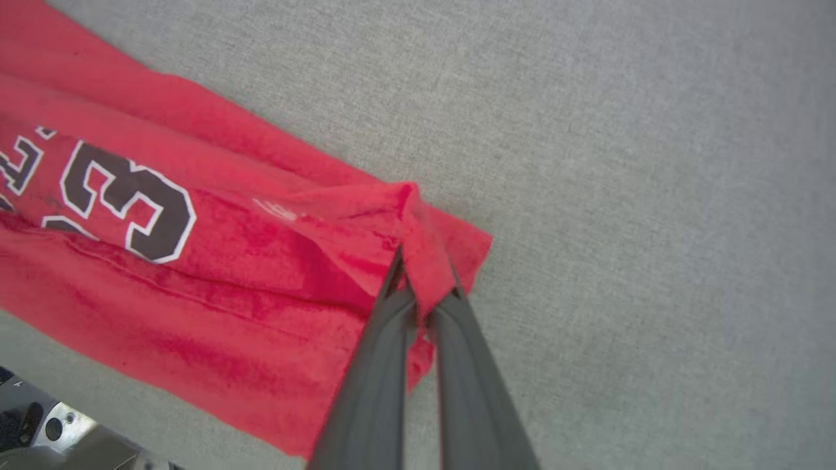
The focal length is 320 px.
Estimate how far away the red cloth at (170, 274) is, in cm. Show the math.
Physical span ~ 14.9 cm
Edge pixels: (123, 372), (249, 114)
Apparent span = sqrt((249 - 123)**2 + (372 - 114)**2) = 287 px
Depth = focal length * physical span / apparent span = 320 * 14.9 / 287 = 16.6 cm
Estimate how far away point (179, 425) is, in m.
0.168
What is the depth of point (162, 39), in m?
0.173
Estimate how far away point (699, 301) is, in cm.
17.0
